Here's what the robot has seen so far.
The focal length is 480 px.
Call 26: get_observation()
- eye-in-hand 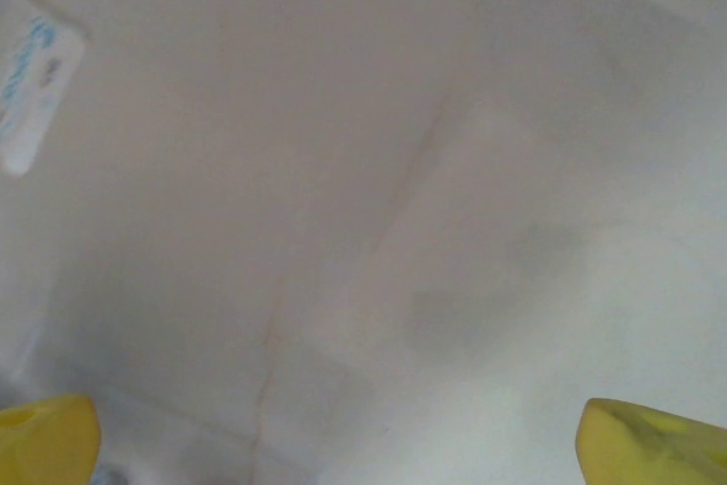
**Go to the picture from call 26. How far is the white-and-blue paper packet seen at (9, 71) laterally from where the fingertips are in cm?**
21 cm to the left

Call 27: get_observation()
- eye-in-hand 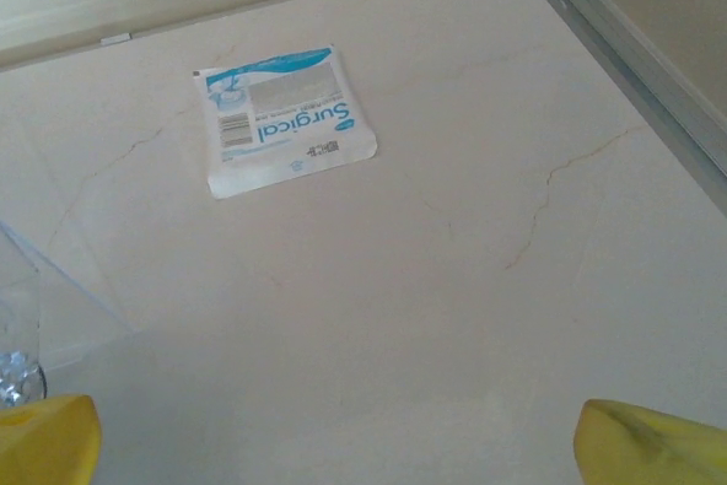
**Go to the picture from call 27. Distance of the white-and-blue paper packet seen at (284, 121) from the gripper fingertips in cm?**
24 cm

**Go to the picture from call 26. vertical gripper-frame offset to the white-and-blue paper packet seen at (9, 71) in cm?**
4 cm up

